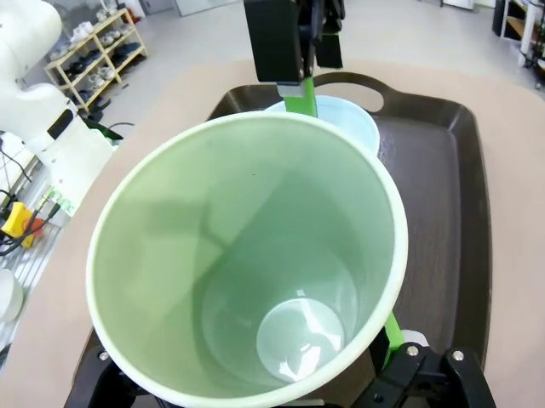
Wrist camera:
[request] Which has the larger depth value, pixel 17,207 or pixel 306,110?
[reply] Pixel 17,207
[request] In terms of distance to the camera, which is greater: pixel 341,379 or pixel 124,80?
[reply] Pixel 124,80
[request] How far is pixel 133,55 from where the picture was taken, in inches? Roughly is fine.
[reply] About 102 inches
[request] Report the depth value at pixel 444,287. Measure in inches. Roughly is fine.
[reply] About 8 inches
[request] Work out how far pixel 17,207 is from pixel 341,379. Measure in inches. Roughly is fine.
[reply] About 27 inches
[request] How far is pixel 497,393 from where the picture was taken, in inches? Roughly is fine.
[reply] About 6 inches
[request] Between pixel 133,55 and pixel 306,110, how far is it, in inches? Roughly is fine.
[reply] About 124 inches
